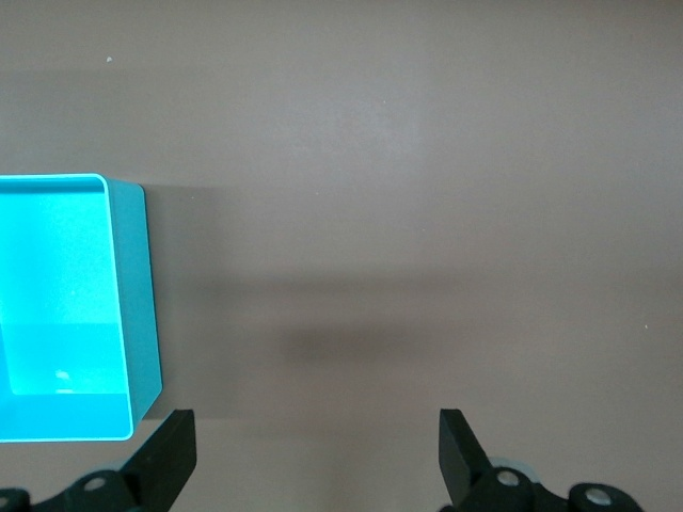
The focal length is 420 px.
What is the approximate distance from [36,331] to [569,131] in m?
0.782

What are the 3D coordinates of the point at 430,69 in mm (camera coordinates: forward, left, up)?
(522, -109, 242)

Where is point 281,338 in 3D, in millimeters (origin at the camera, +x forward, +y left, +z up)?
(584, 90, -110)

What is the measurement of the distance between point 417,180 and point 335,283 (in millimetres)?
176

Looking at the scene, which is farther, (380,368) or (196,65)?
(380,368)

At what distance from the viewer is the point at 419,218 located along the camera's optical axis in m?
0.553

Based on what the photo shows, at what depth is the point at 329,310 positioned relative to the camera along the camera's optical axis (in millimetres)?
576

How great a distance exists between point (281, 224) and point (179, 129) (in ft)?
0.591

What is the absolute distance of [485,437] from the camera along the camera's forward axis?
605 mm

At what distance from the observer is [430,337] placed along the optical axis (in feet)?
1.906

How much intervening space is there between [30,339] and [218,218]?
0.331m

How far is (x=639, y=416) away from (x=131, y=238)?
74.4cm

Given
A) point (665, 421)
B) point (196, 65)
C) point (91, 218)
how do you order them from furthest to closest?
point (665, 421)
point (91, 218)
point (196, 65)

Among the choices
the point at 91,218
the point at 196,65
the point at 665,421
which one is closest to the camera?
the point at 196,65

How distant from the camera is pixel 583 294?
0.567m

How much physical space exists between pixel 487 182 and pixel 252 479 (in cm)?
55.0

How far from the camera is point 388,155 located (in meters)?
0.540

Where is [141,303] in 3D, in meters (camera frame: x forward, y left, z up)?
(0.535, 0.264, -0.056)

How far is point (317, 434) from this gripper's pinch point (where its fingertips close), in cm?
48.6

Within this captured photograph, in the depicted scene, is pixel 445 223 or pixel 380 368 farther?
pixel 380 368

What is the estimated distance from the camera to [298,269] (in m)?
0.567

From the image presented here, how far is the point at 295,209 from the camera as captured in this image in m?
0.554

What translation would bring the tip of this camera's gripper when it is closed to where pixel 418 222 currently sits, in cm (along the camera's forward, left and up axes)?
(39.0, -10.9, 11.3)

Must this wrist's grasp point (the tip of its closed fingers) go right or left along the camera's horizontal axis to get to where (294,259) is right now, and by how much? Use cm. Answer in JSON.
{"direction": "left", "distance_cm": 5.9}

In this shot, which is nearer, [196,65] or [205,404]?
[196,65]

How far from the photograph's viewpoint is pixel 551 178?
1.777 feet

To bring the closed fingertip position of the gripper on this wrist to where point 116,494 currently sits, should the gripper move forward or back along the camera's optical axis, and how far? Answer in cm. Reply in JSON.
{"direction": "back", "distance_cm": 6.5}
